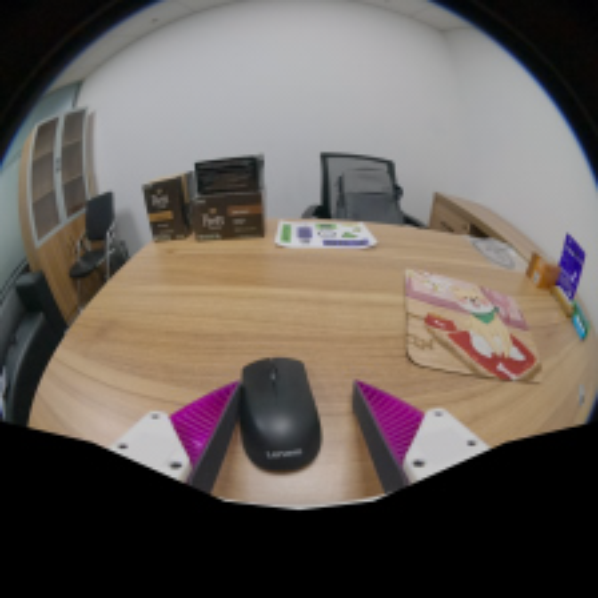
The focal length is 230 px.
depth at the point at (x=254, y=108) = 45.1 inches
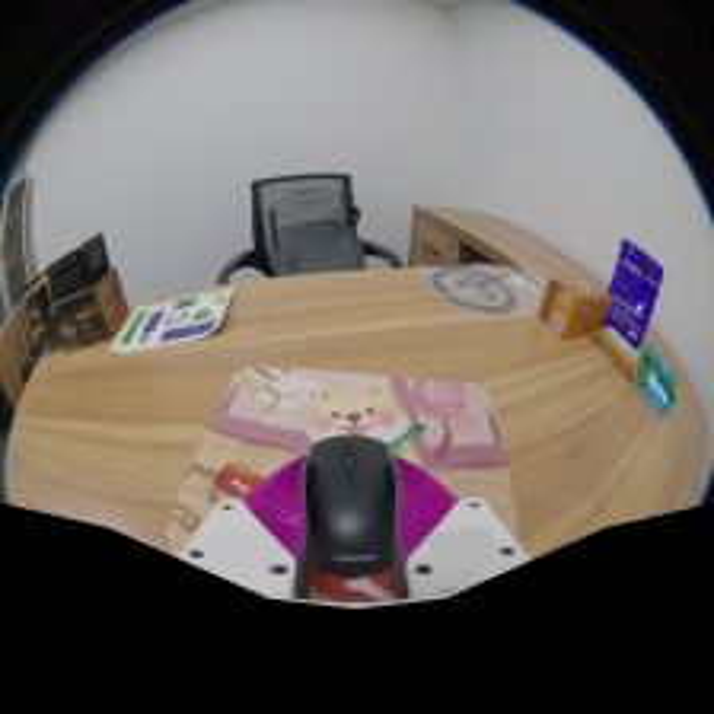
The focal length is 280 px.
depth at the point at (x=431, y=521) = 3.5 inches
